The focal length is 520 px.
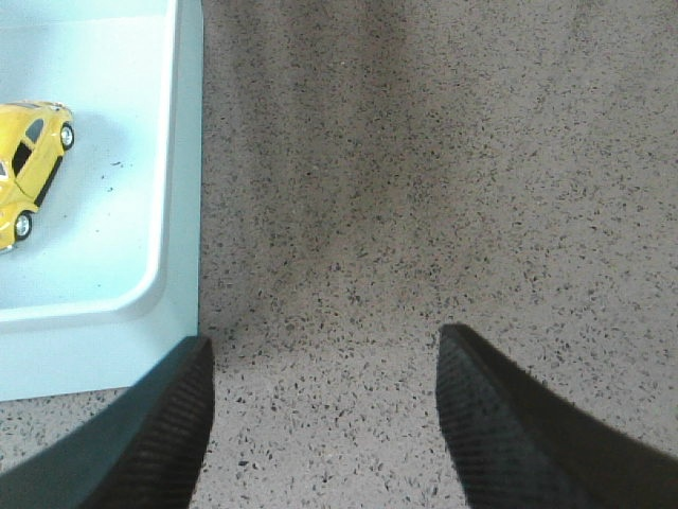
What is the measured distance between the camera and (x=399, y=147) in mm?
341

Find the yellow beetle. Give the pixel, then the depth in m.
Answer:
(30, 167), 0.300 m

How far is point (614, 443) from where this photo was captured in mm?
72

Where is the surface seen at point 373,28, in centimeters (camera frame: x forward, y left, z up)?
(41.0, -2.6, 15.9)

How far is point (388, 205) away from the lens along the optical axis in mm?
315

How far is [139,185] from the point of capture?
32.2 centimetres

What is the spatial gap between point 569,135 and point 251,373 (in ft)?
0.83

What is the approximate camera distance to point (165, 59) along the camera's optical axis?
0.758 feet

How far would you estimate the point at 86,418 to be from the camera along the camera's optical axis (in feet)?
0.80

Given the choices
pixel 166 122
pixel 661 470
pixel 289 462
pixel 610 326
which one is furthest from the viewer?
pixel 610 326

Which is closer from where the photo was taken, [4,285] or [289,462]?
[289,462]

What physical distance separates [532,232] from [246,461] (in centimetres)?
19.8

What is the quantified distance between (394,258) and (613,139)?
17.5cm

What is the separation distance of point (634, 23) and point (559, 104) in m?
0.12

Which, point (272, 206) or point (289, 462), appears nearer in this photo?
point (289, 462)

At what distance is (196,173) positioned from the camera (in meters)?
0.30

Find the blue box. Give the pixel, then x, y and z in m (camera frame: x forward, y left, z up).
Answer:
(180, 200), at (0.229, 0.070, 0.013)

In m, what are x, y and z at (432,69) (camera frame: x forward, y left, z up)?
(0.383, -0.068, 0.119)

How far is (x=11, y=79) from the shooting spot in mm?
375
